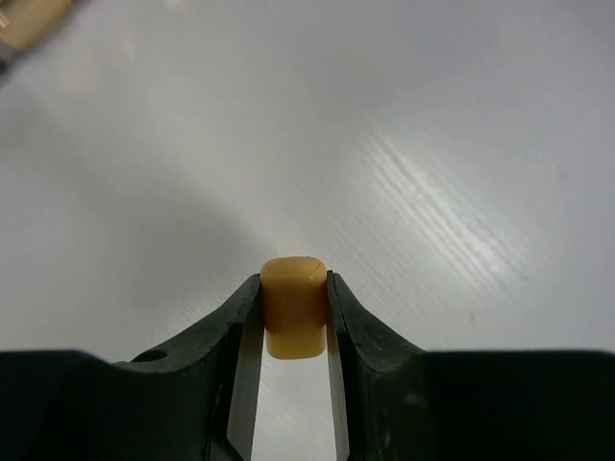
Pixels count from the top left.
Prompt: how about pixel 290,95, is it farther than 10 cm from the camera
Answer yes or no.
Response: yes

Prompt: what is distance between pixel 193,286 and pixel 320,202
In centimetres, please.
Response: 9.5 cm

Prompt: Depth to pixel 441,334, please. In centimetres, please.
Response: 24.3 cm

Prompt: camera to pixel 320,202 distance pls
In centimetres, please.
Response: 23.3 cm

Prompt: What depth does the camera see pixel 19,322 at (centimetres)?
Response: 24.0 cm

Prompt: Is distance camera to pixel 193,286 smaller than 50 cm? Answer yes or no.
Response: yes

